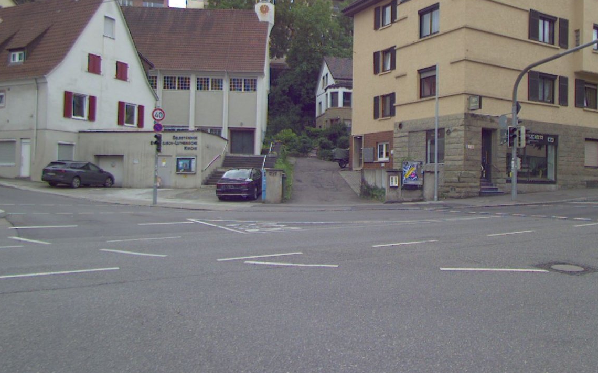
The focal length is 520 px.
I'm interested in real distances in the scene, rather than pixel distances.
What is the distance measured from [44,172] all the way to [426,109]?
2089cm

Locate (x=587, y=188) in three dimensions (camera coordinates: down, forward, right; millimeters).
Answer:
(83, 23565, 13473)

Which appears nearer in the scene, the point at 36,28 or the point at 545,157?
the point at 545,157

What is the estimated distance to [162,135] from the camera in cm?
3209

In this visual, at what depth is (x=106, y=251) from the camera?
9.01 meters

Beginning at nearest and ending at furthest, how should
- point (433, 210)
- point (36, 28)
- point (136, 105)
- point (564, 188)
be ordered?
1. point (433, 210)
2. point (564, 188)
3. point (36, 28)
4. point (136, 105)

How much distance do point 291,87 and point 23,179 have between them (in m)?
40.9

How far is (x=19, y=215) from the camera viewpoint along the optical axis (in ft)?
47.2

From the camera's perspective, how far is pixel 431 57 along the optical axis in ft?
83.1

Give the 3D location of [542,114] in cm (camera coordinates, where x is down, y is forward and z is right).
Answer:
(-361, 2638, 1277)

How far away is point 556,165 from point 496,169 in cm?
455

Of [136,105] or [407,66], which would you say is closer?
[407,66]

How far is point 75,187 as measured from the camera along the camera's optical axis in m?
27.7

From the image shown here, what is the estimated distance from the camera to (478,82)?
24151mm

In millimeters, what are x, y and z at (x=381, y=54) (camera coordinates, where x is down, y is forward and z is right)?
(-8740, 34851, 5698)

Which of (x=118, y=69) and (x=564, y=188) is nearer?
(x=564, y=188)

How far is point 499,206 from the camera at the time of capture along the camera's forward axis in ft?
55.9

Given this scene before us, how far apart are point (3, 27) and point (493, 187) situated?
114 feet

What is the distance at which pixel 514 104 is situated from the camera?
71.2ft

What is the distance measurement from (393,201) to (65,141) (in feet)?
74.6

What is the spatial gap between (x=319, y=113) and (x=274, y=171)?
1428 inches

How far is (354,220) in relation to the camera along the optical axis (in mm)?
13379

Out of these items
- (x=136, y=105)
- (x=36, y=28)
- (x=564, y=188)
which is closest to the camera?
(x=564, y=188)
